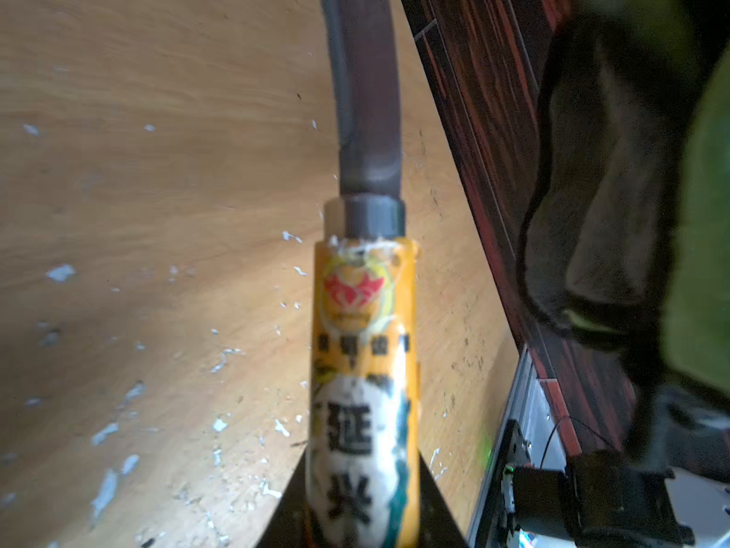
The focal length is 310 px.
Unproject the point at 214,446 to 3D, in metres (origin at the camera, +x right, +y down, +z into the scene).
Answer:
(-0.074, 0.079, 0.147)

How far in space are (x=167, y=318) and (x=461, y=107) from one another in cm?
59.2

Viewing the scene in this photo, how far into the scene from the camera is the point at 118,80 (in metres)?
0.152

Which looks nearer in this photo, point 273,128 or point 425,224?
point 273,128

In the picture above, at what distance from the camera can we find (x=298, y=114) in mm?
254

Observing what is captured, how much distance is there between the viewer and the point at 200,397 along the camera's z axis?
14.7 centimetres

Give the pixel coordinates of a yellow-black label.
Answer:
[362,360]

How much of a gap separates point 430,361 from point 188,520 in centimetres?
24.6

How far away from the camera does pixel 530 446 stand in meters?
0.482

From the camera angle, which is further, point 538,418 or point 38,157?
point 538,418

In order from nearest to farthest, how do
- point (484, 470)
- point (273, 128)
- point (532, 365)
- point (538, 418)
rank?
point (273, 128) < point (484, 470) < point (538, 418) < point (532, 365)

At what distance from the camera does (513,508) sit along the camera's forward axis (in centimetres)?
34.7

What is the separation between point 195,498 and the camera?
0.445 feet

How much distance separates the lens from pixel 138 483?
122mm

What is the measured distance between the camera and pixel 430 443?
0.957 feet

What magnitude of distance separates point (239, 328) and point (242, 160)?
0.103 meters

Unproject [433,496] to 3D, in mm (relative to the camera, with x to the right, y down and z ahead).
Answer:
(16, 47, 70)

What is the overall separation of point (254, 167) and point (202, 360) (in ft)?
0.398
